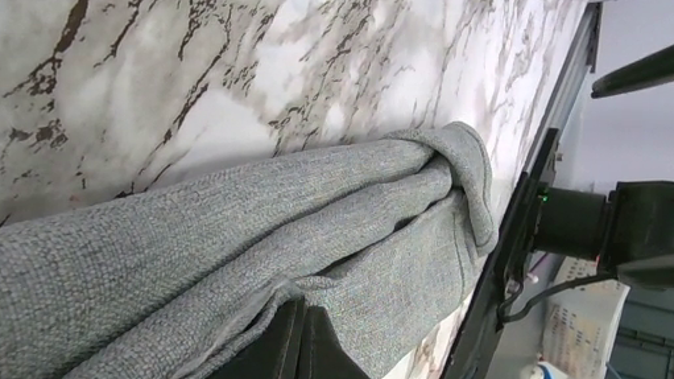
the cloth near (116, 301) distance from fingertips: 7 cm
